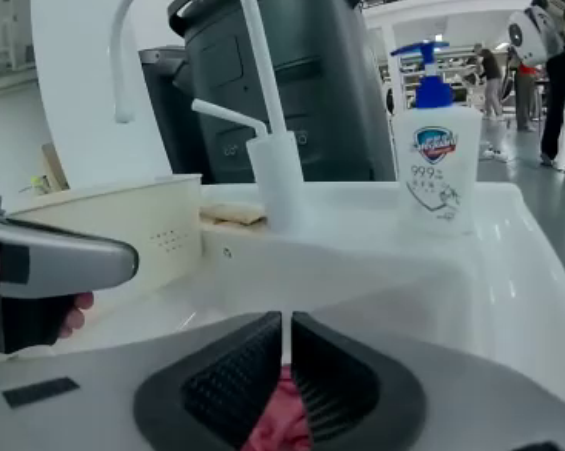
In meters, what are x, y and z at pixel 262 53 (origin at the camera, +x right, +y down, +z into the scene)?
(-0.021, -0.167, 0.191)

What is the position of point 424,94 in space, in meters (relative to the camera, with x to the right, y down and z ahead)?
(0.115, -0.104, 0.152)

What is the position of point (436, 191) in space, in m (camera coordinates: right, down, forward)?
(0.131, -0.027, 0.174)

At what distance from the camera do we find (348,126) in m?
0.502

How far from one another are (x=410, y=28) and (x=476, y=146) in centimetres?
606.1

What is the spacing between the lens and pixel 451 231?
0.180m

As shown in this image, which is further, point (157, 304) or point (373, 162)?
point (373, 162)

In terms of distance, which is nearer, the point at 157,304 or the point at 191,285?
the point at 157,304

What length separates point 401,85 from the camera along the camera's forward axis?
4.198 meters

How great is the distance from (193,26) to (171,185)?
60.3cm

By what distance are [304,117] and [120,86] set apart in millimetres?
395

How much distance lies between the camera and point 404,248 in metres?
0.194

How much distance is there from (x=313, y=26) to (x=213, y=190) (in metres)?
0.429

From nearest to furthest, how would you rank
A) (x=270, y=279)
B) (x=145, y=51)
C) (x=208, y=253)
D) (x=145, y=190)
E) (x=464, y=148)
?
(x=464, y=148) < (x=145, y=190) < (x=270, y=279) < (x=208, y=253) < (x=145, y=51)

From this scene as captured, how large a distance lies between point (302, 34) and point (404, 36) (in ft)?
18.836

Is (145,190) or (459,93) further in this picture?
(459,93)

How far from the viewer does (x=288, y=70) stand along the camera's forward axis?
1.554 ft

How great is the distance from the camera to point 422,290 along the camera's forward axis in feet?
0.606

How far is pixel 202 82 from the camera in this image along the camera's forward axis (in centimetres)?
60.9

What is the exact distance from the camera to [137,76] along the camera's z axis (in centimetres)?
47.8

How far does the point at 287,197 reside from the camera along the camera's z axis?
0.253 metres

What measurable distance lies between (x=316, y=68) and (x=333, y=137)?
0.548 ft

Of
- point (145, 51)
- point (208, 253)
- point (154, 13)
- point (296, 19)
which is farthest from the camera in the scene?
point (154, 13)
